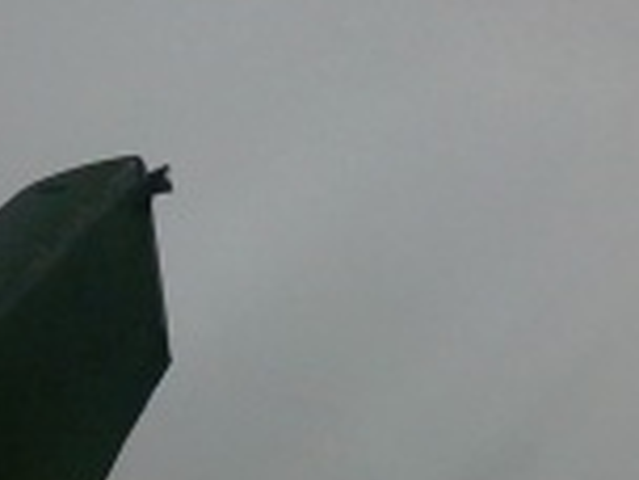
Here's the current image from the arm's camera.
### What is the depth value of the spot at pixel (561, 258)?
24.9 cm

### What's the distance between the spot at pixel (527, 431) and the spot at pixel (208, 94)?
14.0 cm

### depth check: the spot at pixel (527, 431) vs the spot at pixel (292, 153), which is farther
the spot at pixel (292, 153)

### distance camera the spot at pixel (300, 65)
29.3 cm

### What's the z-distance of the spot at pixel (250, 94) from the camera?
28.5 cm

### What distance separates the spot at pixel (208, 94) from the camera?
28.5 cm

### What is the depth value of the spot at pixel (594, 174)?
26.6 cm

